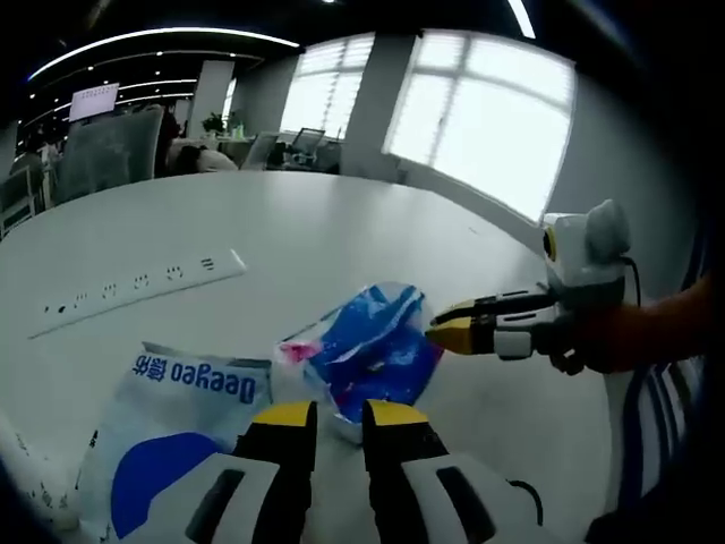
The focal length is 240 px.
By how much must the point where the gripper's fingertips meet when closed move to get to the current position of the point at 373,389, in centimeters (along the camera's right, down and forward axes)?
(1.5, 1.6, 2.3)

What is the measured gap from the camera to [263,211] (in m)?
0.39

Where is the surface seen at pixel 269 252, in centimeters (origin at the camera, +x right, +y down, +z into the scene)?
(-10.6, -4.4, 28.7)

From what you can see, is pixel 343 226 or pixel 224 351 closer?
pixel 224 351

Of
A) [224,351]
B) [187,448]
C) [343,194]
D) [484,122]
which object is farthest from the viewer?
[484,122]

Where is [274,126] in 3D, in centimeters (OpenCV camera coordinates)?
(-144.8, -295.5, 353.3)

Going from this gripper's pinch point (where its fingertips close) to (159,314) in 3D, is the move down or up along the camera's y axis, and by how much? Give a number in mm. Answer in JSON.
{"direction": "up", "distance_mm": 25}

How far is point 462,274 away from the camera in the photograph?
35.5 centimetres

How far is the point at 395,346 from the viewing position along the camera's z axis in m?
0.17

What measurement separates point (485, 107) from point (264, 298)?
97.51 inches

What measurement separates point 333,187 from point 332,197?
102 mm

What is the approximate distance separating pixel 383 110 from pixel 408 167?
817 millimetres

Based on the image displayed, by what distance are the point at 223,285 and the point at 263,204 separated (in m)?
0.25

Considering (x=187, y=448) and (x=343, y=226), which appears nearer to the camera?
(x=187, y=448)

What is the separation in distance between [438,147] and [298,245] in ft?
7.65

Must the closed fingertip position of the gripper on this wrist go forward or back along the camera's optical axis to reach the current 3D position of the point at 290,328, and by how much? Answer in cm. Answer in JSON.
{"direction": "forward", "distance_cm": 7.7}

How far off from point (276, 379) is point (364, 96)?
3244 millimetres

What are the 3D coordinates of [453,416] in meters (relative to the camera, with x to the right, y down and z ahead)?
(0.080, 0.103, 0.159)

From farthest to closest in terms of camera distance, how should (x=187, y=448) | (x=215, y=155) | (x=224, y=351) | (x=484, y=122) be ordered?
1. (x=215, y=155)
2. (x=484, y=122)
3. (x=224, y=351)
4. (x=187, y=448)

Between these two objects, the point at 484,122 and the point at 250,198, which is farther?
the point at 484,122

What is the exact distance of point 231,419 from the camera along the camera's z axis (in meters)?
0.12

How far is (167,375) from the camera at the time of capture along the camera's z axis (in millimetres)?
115

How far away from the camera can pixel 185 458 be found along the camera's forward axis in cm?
8.4

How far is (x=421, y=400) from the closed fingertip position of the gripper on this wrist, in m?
0.08

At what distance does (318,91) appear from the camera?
2.74m

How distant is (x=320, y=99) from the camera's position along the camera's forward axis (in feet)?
9.13

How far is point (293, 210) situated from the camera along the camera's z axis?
0.41 metres
